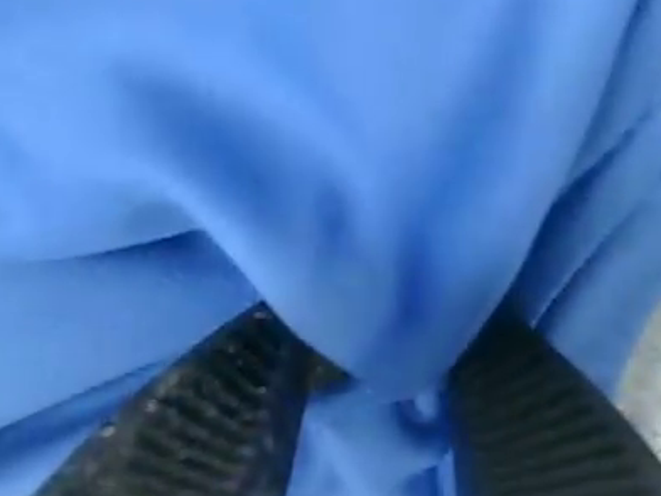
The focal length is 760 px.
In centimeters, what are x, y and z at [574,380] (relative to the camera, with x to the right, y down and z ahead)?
(3.3, 1.8, 10.2)

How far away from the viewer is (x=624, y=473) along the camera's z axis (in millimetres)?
88

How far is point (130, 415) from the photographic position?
99 millimetres

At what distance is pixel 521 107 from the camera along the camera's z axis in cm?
9.2

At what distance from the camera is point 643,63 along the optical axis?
90 mm

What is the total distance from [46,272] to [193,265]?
2.3 cm

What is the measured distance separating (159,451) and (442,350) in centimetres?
4.2

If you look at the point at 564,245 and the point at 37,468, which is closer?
the point at 564,245

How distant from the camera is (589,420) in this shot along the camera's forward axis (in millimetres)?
95

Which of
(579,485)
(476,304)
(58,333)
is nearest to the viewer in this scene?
(579,485)

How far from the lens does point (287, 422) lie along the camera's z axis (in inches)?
4.32

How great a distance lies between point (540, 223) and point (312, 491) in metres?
0.067

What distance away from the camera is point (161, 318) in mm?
126

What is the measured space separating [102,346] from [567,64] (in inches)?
3.36

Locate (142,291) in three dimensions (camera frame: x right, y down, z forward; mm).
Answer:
(-30, 7, 125)

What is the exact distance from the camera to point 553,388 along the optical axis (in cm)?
10.1

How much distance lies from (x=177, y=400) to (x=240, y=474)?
1.4 centimetres

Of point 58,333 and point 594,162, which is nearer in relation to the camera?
point 594,162

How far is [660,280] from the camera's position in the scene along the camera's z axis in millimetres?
106

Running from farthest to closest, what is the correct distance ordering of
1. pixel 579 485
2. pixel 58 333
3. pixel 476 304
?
1. pixel 58 333
2. pixel 476 304
3. pixel 579 485

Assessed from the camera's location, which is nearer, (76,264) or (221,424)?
(221,424)

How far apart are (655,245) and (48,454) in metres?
0.107

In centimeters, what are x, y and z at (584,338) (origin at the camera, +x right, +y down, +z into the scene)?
(3.8, 1.3, 11.2)
